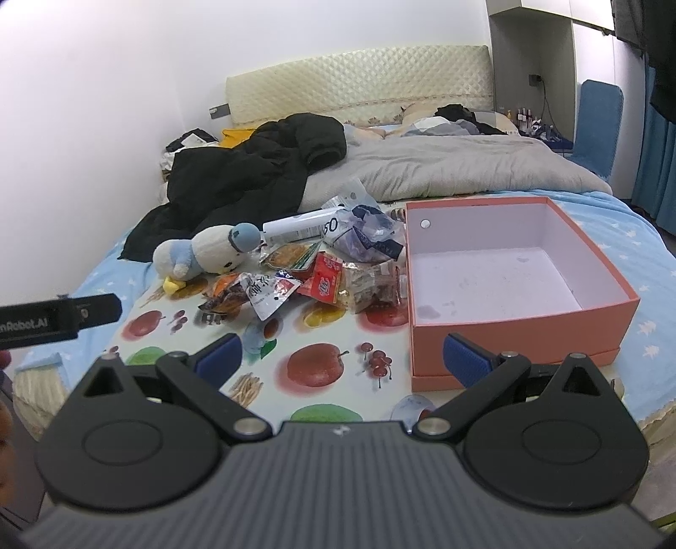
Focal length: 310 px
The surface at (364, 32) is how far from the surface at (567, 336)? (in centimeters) 207.5
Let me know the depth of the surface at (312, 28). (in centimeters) 164.3
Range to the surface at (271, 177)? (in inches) 34.2
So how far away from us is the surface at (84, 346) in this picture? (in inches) 19.5
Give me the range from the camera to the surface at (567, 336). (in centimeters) 28.1
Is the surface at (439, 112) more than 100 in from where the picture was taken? Nope
